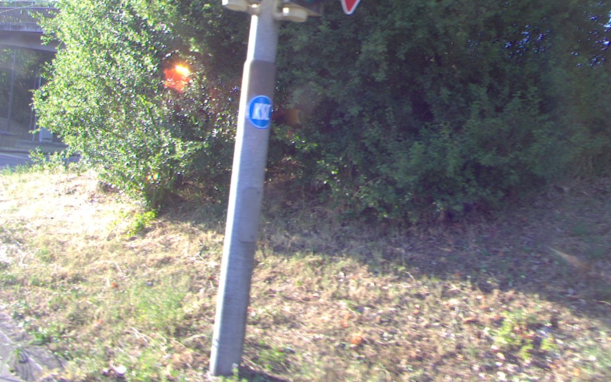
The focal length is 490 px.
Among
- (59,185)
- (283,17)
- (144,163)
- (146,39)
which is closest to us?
(283,17)

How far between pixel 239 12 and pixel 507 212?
374 centimetres

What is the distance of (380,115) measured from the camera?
5749 millimetres

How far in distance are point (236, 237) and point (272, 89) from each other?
317cm

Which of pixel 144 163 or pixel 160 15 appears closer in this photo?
pixel 160 15

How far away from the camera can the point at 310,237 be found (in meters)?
5.80

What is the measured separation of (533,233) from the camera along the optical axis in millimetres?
4853

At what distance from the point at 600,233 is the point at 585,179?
5.39 ft

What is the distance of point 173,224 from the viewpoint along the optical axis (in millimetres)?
6806

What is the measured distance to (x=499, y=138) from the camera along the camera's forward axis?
16.6 ft

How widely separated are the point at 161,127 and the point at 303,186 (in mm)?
2007

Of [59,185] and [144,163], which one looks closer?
[144,163]

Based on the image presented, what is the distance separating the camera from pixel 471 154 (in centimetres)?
524

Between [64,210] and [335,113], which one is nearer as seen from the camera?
[335,113]

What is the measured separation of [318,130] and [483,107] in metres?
2.10

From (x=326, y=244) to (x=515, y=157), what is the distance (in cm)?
224

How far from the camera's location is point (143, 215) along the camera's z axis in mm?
6791

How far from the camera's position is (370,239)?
5390 millimetres

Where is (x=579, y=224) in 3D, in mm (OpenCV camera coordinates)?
(2818, 341, 4802)

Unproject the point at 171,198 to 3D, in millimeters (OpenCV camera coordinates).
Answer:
(-1965, 104, 7637)

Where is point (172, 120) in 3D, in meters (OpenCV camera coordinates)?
(-1.73, -0.90, 6.72)

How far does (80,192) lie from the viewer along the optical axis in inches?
384

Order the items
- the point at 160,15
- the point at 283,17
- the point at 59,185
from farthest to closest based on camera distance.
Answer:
the point at 59,185 > the point at 160,15 > the point at 283,17
